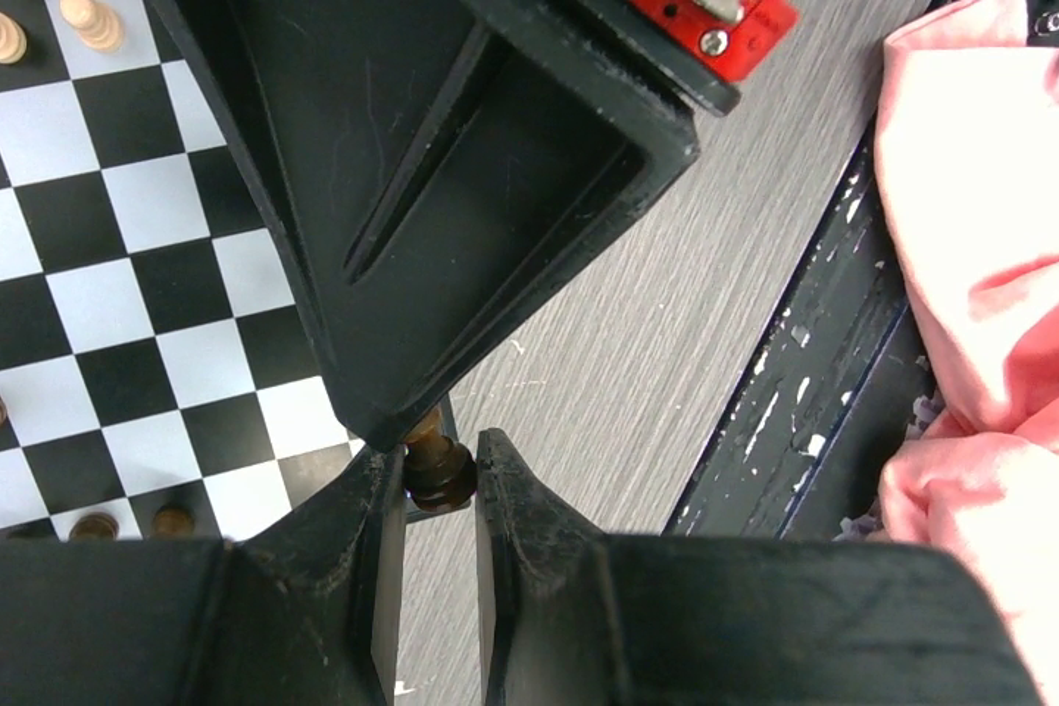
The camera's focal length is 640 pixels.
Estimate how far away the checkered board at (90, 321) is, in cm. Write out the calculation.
Physical size ~ 17.7 cm
Opposite edges: (90, 50), (90, 509)
Size in the image = 509 - 50 = 459 px
Distance from the camera = focal length * physical size / size in the image = 640 * 17.7 / 459 = 24.7 cm
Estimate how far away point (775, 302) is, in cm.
31.3
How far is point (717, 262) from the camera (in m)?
0.302
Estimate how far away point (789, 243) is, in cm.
30.7
